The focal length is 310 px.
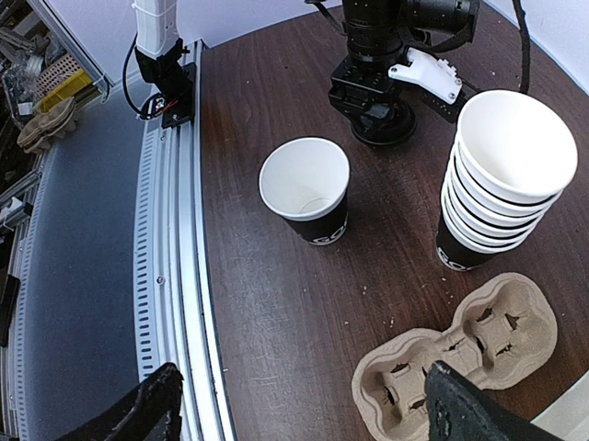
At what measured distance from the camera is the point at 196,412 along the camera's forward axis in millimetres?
314

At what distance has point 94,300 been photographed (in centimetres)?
41.5

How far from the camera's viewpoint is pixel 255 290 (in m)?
0.369

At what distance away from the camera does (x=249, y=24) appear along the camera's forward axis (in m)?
0.691

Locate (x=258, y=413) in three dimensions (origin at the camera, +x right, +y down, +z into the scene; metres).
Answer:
(-0.046, 0.220, 0.302)

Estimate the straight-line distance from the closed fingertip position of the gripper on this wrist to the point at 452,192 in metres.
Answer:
0.182

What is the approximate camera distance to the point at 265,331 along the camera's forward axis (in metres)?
0.344

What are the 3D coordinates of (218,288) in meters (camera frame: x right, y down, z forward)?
(-0.102, 0.088, 0.381)

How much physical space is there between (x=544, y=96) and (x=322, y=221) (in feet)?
1.498

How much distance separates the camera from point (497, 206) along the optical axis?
0.173 m

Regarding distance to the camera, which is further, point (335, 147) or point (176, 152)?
point (176, 152)

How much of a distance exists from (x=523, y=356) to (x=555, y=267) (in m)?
0.130

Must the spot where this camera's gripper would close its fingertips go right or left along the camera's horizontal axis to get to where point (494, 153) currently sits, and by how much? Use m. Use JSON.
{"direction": "right", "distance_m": 0.124}

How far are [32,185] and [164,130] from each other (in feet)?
1.540

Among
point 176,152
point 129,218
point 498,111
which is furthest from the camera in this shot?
point 176,152

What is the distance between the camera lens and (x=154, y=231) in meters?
0.443

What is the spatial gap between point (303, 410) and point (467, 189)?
274 millimetres

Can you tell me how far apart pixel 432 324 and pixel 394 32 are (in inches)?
11.78

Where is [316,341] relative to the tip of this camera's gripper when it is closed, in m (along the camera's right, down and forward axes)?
(0.017, 0.081, 0.235)

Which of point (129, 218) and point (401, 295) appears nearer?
point (401, 295)

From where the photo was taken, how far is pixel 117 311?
397mm

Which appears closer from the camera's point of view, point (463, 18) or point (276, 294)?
point (463, 18)

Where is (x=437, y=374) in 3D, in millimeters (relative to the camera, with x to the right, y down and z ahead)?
(44, 49, 84)

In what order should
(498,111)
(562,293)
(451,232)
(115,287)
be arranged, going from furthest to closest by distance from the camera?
(115,287), (562,293), (451,232), (498,111)

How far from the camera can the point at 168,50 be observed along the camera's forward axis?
1.492ft

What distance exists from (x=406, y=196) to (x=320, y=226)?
0.135m

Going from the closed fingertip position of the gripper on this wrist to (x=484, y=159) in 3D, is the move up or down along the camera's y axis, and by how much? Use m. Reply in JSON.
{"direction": "up", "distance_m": 0.092}
